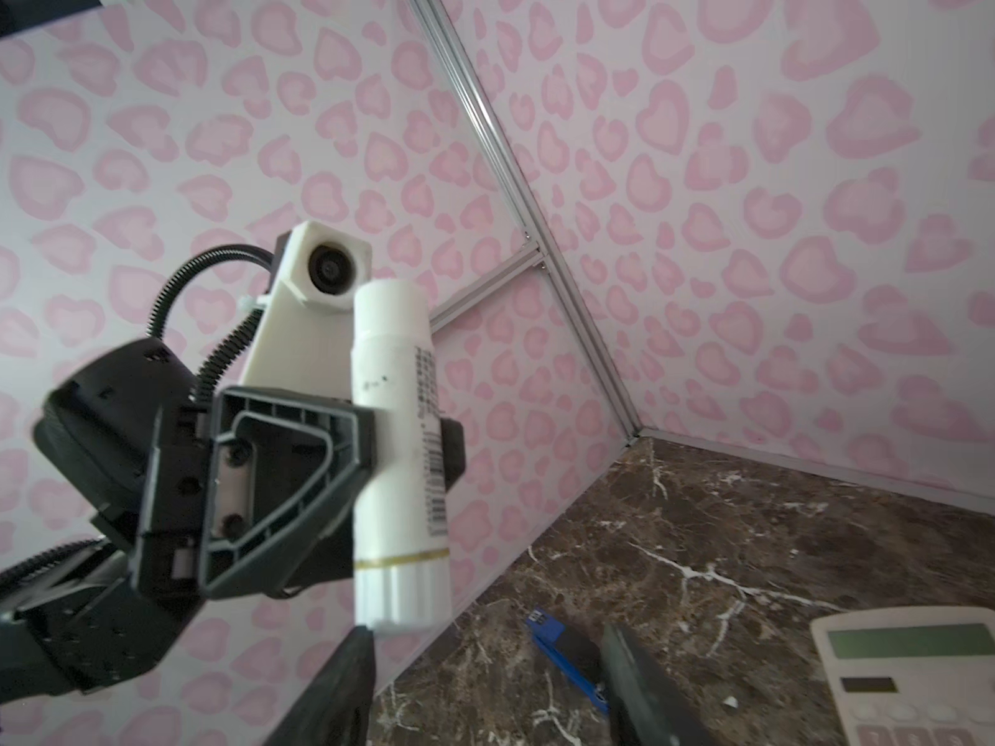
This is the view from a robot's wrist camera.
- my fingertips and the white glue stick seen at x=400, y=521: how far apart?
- 27 millimetres.
